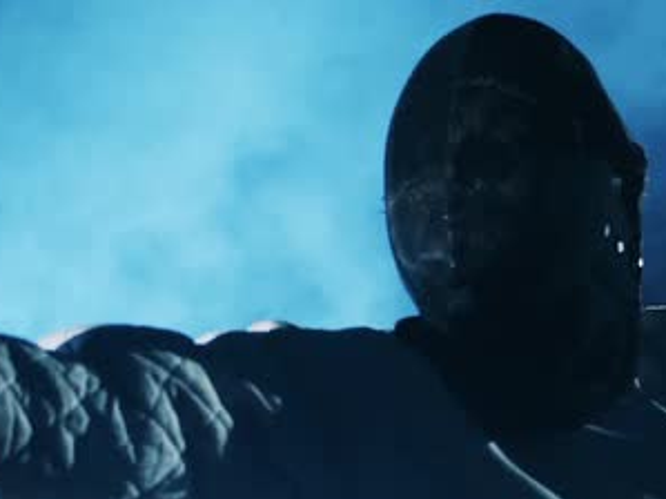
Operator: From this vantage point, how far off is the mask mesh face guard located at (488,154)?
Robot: 4 feet.
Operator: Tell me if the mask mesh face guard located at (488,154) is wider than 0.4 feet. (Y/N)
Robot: Y.
